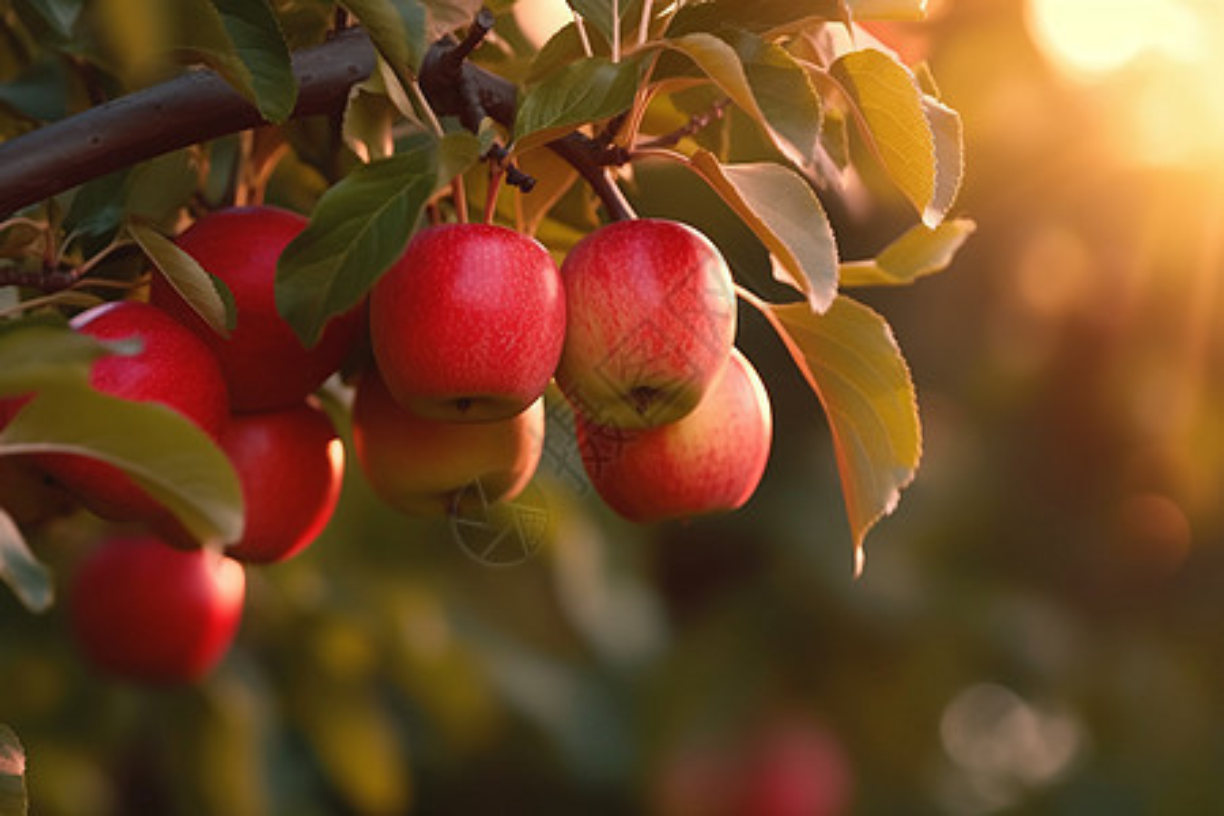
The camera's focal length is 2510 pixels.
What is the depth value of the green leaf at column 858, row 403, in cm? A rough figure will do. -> 94 cm
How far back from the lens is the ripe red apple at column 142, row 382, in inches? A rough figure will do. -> 35 in
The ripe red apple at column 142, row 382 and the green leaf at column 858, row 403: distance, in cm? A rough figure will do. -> 26 cm
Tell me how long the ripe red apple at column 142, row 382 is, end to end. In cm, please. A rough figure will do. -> 7 cm
